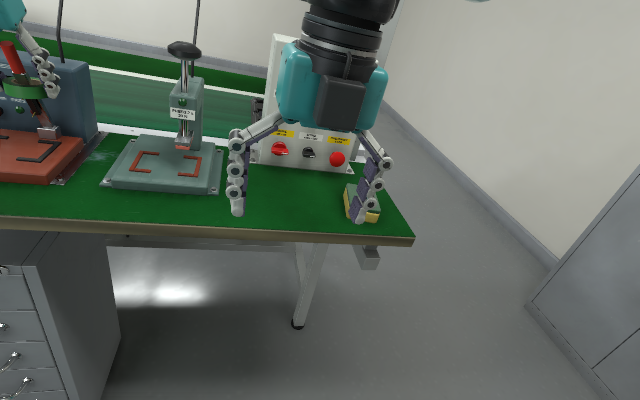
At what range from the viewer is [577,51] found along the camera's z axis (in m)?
1.978

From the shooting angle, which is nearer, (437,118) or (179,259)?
(179,259)

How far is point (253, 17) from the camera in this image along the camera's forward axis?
4217 mm

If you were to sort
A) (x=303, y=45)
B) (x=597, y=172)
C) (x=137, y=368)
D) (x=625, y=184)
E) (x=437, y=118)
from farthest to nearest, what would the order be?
1. (x=437, y=118)
2. (x=597, y=172)
3. (x=625, y=184)
4. (x=137, y=368)
5. (x=303, y=45)

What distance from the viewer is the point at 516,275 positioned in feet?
6.289

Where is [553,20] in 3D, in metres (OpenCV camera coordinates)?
(1.541, -1.184, 2.146)

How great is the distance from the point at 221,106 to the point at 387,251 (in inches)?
47.69

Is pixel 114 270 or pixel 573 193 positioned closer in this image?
pixel 114 270

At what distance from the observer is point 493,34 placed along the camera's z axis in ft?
8.671

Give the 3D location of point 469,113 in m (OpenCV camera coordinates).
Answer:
(1.305, -0.755, 2.838)

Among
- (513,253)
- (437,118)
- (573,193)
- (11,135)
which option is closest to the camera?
(11,135)

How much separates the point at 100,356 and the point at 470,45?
3324mm

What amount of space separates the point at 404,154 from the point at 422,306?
1.929m

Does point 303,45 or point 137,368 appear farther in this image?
point 137,368

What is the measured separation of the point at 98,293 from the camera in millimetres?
863

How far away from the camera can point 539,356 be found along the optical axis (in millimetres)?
1445

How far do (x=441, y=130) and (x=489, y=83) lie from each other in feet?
2.103

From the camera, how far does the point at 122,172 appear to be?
583 millimetres

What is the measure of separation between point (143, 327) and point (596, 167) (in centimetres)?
236.5

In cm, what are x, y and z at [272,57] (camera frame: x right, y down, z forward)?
(-9.4, -28.3, 64.5)

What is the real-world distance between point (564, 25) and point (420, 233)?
1611 millimetres

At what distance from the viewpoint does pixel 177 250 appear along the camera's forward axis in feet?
4.895

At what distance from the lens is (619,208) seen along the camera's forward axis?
1313 mm
